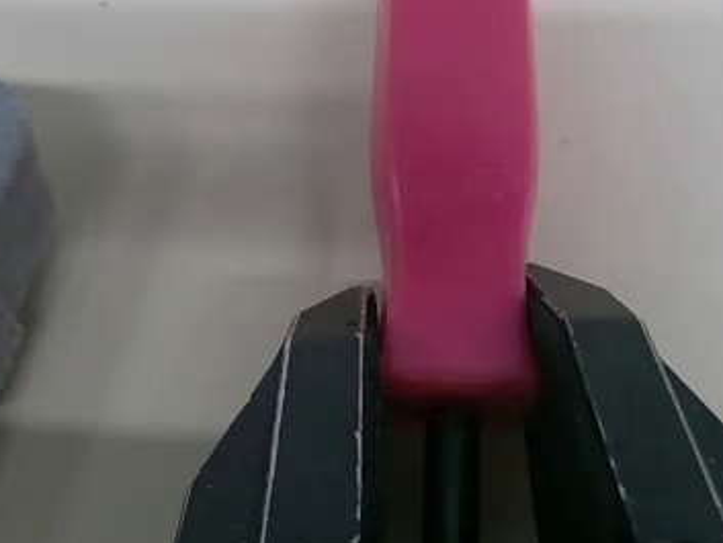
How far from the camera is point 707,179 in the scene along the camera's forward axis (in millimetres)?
118

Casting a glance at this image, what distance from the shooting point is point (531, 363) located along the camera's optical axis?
82mm

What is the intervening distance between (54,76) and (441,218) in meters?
0.074

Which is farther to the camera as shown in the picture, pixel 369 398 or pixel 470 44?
pixel 470 44

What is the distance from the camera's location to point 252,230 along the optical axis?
0.376 feet

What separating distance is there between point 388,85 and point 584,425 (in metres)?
0.049

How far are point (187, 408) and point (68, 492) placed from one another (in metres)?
0.017

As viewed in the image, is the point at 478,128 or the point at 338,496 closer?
the point at 338,496

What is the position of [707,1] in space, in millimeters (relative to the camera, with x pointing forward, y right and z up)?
(133, 58, 45)

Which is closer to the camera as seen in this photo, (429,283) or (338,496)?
(338,496)

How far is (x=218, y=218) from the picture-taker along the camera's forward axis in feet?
0.380

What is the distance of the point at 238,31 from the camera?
0.130 meters

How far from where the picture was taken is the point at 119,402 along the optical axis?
4.06 inches

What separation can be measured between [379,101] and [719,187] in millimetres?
54

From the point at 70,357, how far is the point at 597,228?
0.075 meters

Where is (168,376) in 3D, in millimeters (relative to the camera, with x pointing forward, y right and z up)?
(104, -25, -13)

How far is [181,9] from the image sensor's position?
0.133 metres

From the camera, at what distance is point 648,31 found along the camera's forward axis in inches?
5.13

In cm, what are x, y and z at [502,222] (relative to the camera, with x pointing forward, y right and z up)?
(8.9, 1.5, 0.6)

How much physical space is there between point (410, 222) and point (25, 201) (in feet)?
0.157

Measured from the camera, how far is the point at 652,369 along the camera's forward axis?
0.069 metres

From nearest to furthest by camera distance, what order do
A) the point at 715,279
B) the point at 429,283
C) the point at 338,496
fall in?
the point at 338,496, the point at 429,283, the point at 715,279

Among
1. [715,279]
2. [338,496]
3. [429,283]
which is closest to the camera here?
[338,496]
